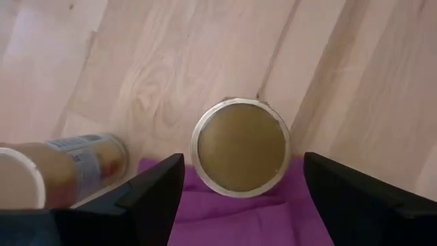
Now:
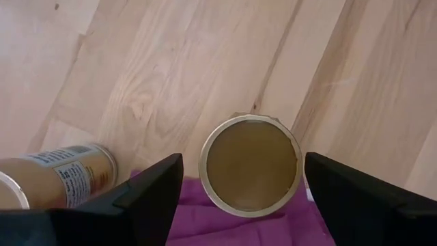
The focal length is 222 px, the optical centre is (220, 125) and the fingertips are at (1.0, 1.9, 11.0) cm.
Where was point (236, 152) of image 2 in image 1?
[226, 135]
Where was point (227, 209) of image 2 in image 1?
[218, 189]
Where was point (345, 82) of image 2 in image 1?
[352, 69]
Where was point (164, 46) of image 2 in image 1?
[168, 40]
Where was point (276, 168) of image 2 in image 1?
[265, 150]
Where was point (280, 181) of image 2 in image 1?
[269, 163]
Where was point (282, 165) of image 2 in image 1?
[271, 147]
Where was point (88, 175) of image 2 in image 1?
[98, 161]
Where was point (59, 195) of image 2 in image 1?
[70, 177]
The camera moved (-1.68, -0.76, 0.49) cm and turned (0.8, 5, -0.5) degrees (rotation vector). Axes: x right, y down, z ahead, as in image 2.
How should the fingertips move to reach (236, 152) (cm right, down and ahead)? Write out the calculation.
Same point in image 1: (226, 135)
Lens distortion: small
With the camera's turn undone = (226, 135) rotated by (-0.8, -5, 0.5) degrees = (207, 138)
Parallax in x = 207 - 236 = -29 px
Pixels from centre = 207 - 220 = -13 px
Depth = (focal length * move right - pixels from centre * move ahead) / parallax = (222 * (-1.68) - (-13) * 0.49) / (-29) = (-372.96 - (-6.37)) / (-29) = -366.59 / (-29) = 12.6 cm
Right of the camera = (x - centre x) * depth / focal length = (236 - 220) * 12.6 / 222 = 0.9 cm
Down from the camera = (y - centre y) * depth / focal length = (152 - 125) * 12.6 / 222 = 1.5 cm
Offset = (right, down, depth) - fingertips = (0.9, 1.5, 12.6) - (1.0, 1.9, 11.0) = (-0.1, -0.4, 1.6) cm
Between the fingers? no
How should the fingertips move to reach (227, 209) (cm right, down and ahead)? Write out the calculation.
Same point in image 1: (218, 189)
Lens distortion: small
With the camera's turn undone = (218, 189) rotated by (-0.8, -5, 0.5) degrees = (198, 193)
Parallax in x = 198 - 227 = -29 px
Pixels from centre = 198 - 220 = -22 px
Depth = (focal length * move right - pixels from centre * move ahead) / parallax = (222 * (-1.68) - (-22) * 0.49) / (-29) = (-372.96 - (-10.78)) / (-29) = -362.18 / (-29) = 12.5 cm
Right of the camera = (x - centre x) * depth / focal length = (227 - 220) * 12.5 / 222 = 0.4 cm
Down from the camera = (y - centre y) * depth / focal length = (209 - 125) * 12.5 / 222 = 4.7 cm
Offset = (right, down, depth) - fingertips = (0.4, 4.7, 12.5) - (1.0, 1.9, 11.0) = (-0.6, 2.8, 1.5) cm
Between the fingers? no
